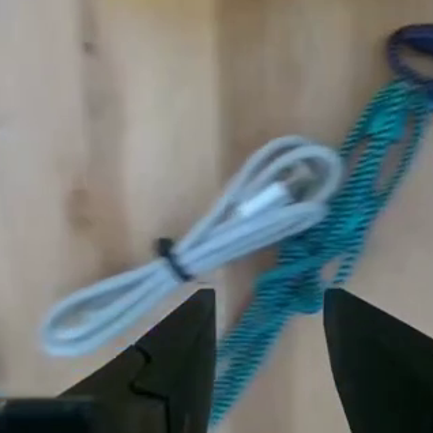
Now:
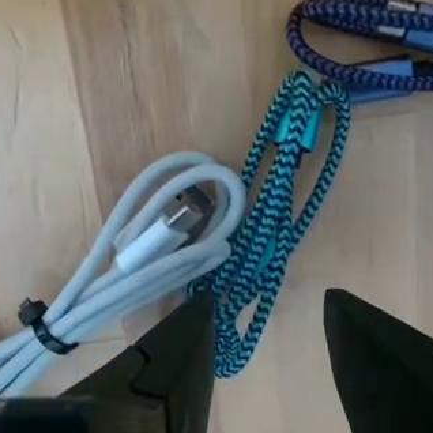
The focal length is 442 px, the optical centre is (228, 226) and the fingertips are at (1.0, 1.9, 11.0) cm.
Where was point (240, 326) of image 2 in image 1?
[325, 276]
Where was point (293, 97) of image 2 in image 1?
[388, 99]
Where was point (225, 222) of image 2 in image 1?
[324, 189]
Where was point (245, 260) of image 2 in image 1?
[332, 228]
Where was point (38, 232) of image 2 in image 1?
[172, 186]
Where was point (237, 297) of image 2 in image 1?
[324, 255]
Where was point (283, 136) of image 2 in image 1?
[375, 129]
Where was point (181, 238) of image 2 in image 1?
[288, 199]
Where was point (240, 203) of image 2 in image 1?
[337, 175]
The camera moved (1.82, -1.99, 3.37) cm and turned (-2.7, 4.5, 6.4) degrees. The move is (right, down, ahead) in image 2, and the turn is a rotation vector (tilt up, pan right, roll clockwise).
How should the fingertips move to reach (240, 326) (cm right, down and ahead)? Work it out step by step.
In image 1: (325, 276)
Lens distortion: small
Without the rotation = (325, 276) rotated by (2.7, -4.5, -6.4) degrees = (293, 245)
Parallax in y = 245 - 326 = -81 px
Pixels from centre = 245 - 226 = 19 px
Depth = (focal length · move down - pixels from centre · move ahead) / parallax = (442 · (-1.99) - 19 · 3.37) / (-81) = (-879.58 - 64.03) / (-81) = -943.61 / (-81) = 11.6 cm
Right of the camera = (x - centre x) · depth / focal length = (240 - 228) · 11.6 / 442 = 0.3 cm
Down from the camera = (y - centre y) · depth / focal length = (326 - 226) · 11.6 / 442 = 2.6 cm
From the fingertips = (right, down, depth) - fingertips = (0.3, 2.6, 11.6) - (1.0, 1.9, 11.0) = (-0.7, 0.7, 0.6) cm
Would closing now pinch that exact spot? yes
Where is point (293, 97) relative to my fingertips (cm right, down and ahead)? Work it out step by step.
In image 1: (388, 99)
Lens distortion: small
Without the rotation = (388, 99) rotated by (2.7, -4.5, -6.4) degrees = (336, 64)
Parallax in x = 336 - 293 = 43 px
Pixels from centre = 336 - 228 = 108 px
Depth = (focal length · move right - pixels from centre · move ahead) / parallax = (442 · 1.82 - 108 · 3.37) / 43 = (804.44 - 363.96) / 43 = 440.48 / 43 = 10.2 cm
Right of the camera = (x - centre x) · depth / focal length = (293 - 228) · 10.2 / 442 = 1.5 cm
Down from the camera = (y - centre y) · depth / focal length = (97 - 226) · 10.2 / 442 = -3.0 cm
From the fingertips = (right, down, depth) - fingertips = (1.5, -3.0, 10.2) - (1.0, 1.9, 11.0) = (0.5, -4.9, -0.8) cm
Would closing now pinch that exact spot? no
